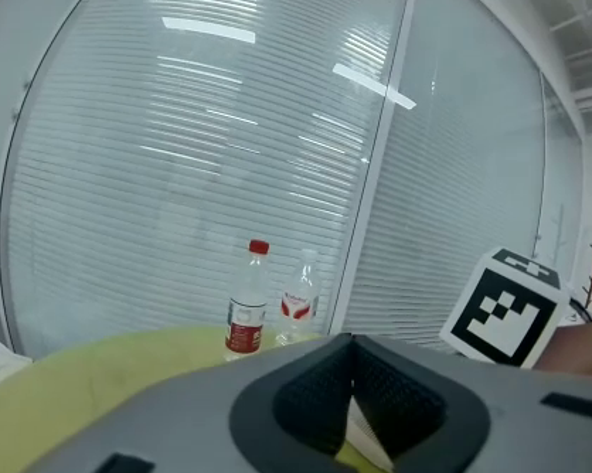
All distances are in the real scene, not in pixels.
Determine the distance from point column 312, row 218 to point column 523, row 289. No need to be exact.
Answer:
They're about 0.49 m apart.
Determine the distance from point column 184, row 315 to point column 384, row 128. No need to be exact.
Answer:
They're about 0.74 m apart.
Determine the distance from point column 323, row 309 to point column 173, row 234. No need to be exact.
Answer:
They're about 0.44 m apart.
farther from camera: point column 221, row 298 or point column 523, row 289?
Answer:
It's point column 221, row 298.
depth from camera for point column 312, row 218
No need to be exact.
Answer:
I'd estimate 0.56 m.
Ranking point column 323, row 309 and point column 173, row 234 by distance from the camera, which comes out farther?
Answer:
Point column 323, row 309 is more distant.
